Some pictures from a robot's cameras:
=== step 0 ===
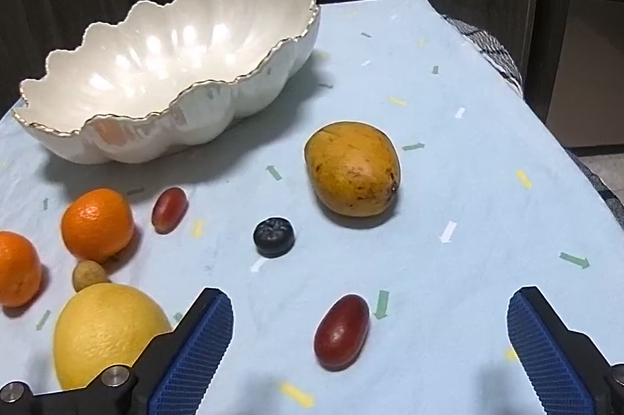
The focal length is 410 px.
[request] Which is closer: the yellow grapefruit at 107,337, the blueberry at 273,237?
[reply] the yellow grapefruit
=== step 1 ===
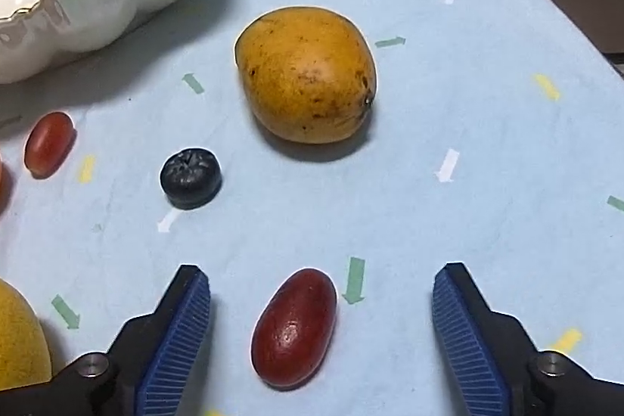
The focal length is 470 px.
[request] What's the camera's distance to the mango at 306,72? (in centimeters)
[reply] 14.8 centimetres
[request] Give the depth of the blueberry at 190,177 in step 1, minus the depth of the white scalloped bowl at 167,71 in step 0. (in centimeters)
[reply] -22.7 centimetres
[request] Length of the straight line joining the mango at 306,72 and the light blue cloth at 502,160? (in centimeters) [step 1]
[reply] 7.4 centimetres
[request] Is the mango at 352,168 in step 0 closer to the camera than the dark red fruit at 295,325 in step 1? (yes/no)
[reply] no
